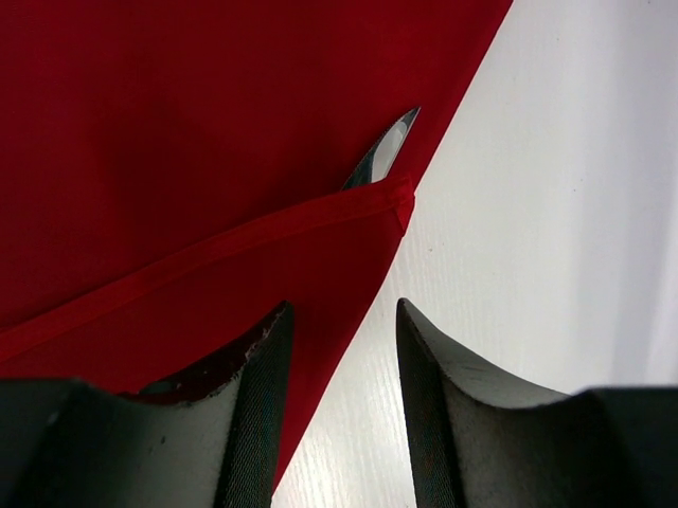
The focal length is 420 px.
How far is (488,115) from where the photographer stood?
19.5cm

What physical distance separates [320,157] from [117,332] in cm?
9.4

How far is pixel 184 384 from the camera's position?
76 mm

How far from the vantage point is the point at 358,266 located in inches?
6.69

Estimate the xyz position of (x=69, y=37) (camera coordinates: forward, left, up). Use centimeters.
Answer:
(11.2, 7.5, 6.0)

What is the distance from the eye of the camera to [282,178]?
0.498ft

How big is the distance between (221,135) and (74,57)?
4.4 centimetres

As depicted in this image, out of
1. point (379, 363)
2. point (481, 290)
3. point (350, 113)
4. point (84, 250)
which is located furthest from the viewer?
point (481, 290)

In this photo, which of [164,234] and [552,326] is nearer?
[164,234]

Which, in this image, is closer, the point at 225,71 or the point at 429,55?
the point at 225,71

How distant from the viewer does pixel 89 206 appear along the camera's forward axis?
12.5 centimetres

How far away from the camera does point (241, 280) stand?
0.501 ft

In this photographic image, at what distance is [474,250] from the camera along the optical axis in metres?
0.213

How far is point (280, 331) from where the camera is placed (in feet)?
0.389

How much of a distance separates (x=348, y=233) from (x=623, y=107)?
0.200 metres

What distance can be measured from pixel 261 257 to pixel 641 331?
332mm

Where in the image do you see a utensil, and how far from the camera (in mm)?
[384, 153], 169 mm

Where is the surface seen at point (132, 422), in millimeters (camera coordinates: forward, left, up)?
(44, 23, -18)
